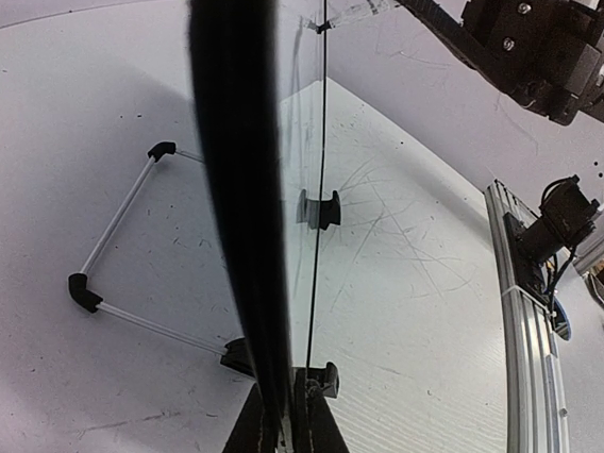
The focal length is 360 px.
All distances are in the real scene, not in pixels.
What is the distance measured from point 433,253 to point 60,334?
37.8 cm

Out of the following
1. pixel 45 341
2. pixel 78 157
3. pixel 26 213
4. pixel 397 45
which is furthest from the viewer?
pixel 397 45

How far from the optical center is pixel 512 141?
609 mm

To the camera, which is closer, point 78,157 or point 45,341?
point 45,341

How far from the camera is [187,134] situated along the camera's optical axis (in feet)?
1.081

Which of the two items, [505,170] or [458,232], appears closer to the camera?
[458,232]

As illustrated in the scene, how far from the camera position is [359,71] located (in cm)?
63.2

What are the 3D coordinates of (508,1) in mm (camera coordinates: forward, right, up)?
(135, 104, 110)

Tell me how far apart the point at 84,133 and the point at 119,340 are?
7.26 inches

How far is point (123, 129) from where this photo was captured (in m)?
0.290

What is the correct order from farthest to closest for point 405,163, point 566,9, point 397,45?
1. point 397,45
2. point 405,163
3. point 566,9

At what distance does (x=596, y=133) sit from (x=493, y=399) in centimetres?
57.5

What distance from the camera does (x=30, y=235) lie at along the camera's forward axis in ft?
0.612

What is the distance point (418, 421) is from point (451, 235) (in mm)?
282

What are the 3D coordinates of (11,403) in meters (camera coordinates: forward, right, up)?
(0.125, -0.144, -0.091)

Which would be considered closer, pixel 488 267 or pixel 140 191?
pixel 140 191

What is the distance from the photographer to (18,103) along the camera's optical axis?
9.48 inches

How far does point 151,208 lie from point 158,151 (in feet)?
0.211

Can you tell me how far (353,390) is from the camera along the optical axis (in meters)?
0.237

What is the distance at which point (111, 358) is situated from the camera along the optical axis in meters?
0.172

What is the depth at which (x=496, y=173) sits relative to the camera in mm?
655

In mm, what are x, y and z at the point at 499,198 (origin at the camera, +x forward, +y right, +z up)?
(623, 378, 50)

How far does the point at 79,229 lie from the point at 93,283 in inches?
1.67
